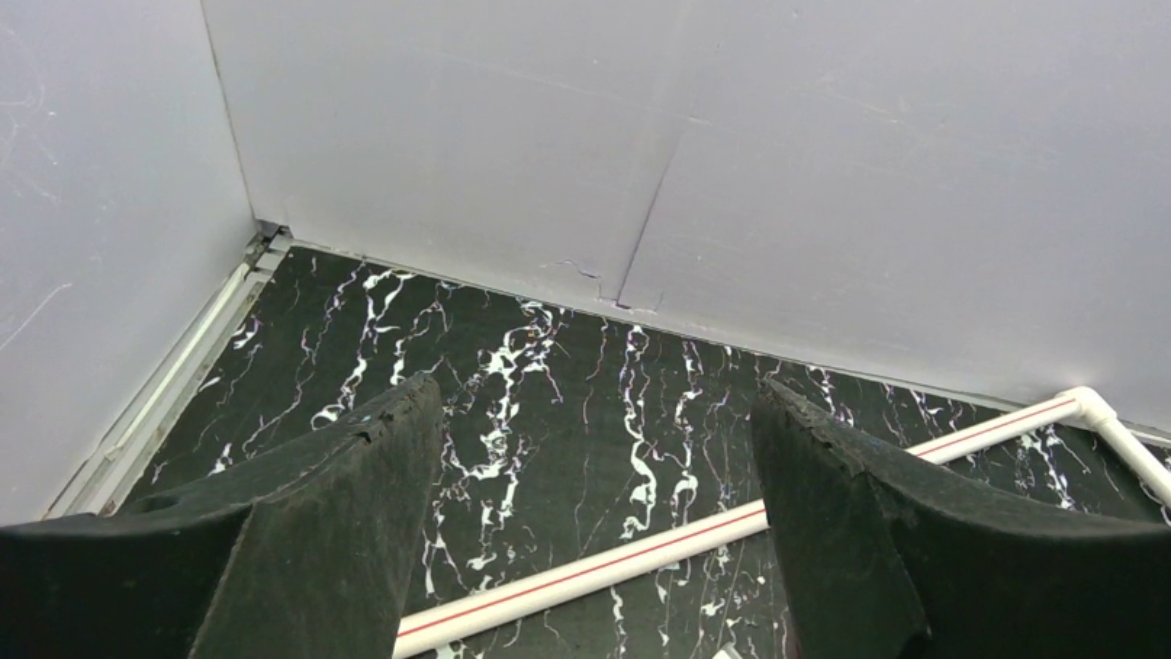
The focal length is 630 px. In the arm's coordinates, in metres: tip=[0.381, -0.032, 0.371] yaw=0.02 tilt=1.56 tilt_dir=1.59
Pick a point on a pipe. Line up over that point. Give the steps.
Pipe: pixel (501, 604)
Going straight down, the gripper lands: below the picture
Gap right in the picture ≈ 0.009 m
Gap up in the picture ≈ 0.042 m
Picture right, in the arm's axes = (cos(yaw), sin(yaw)) = (cos(0.02), sin(0.02)) = (1.000, 0.020)
Picture up, in the arm's axes = (-sin(yaw), cos(yaw)) = (-0.020, 1.000)
Move = gap right × picture right + gap up × picture up = 0.009 × (1.000, 0.020) + 0.042 × (-0.020, 1.000) = (0.008, 0.042) m
Goal = tip + move = (0.381, -0.032) + (0.008, 0.042) = (0.389, 0.010) m
Distance to move = √(0.008² + 0.042²) = 0.043 m
Lined up before the move (within 0.02 m)? 0.043 ≥ 0.02, so no
